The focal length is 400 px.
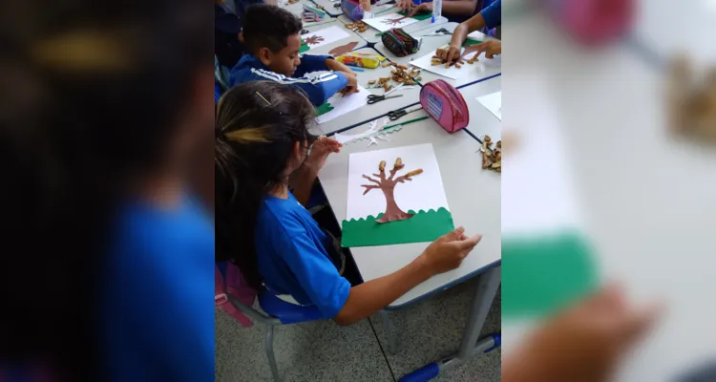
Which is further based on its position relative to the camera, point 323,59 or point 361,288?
point 323,59

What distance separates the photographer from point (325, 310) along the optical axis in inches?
33.5

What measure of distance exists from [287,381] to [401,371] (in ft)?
1.32

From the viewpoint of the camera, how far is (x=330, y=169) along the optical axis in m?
1.17

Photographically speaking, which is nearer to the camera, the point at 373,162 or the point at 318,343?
the point at 373,162

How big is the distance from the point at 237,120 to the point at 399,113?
2.37ft

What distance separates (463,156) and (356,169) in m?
0.30

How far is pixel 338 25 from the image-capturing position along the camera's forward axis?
2.20 meters

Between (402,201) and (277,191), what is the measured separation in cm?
31

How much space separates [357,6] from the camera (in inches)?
85.4

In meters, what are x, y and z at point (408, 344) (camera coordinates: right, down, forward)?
(0.18, 0.56, 1.47)

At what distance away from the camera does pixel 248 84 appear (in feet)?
3.01

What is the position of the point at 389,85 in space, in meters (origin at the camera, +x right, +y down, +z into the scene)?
(0.12, -0.41, 1.54)

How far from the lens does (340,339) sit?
1.51 meters

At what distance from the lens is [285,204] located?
87cm

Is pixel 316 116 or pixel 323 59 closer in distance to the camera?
pixel 316 116

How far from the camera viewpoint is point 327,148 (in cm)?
119

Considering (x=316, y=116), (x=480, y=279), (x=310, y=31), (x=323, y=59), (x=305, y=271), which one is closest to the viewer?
(x=305, y=271)

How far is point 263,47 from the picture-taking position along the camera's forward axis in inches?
63.4

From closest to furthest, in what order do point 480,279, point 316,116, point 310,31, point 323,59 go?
point 480,279
point 316,116
point 323,59
point 310,31

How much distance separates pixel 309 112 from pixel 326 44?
1.10 m

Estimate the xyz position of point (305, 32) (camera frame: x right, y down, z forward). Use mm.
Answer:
(-287, -855, 2158)

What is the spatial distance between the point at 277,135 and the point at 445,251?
437mm
